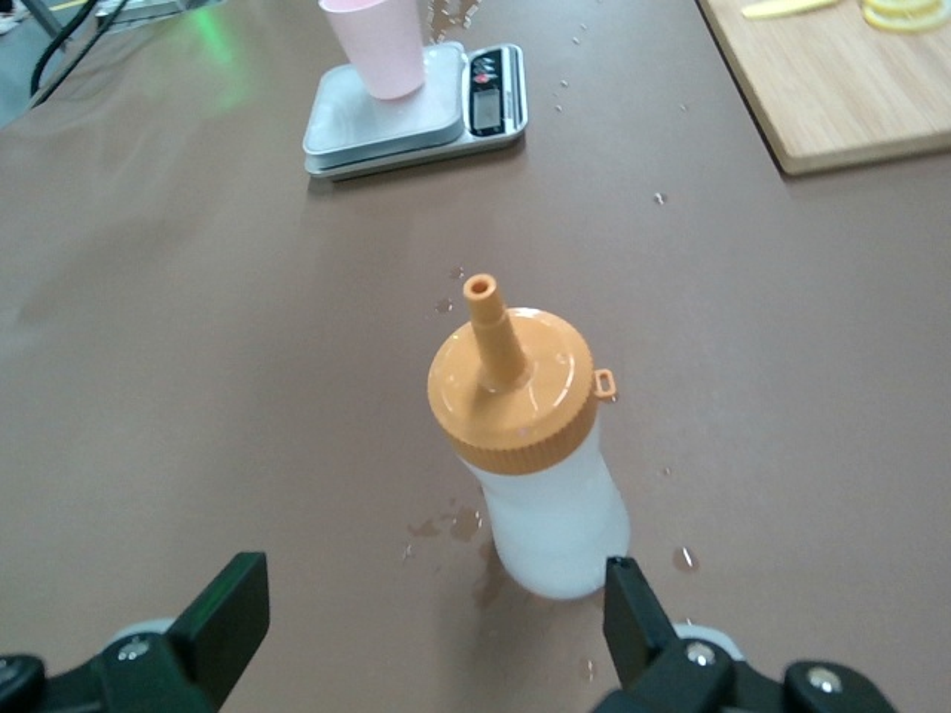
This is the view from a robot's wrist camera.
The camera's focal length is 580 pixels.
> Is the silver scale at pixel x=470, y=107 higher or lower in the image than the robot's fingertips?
higher
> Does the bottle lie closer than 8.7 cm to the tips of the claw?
yes
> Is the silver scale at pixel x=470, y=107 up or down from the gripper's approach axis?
up
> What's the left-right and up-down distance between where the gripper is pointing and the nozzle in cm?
1.7 right; 6.2 up
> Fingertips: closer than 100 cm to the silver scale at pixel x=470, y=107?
yes
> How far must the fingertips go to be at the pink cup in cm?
44.1
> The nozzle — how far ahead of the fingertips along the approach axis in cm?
0.5
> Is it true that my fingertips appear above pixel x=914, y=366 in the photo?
no
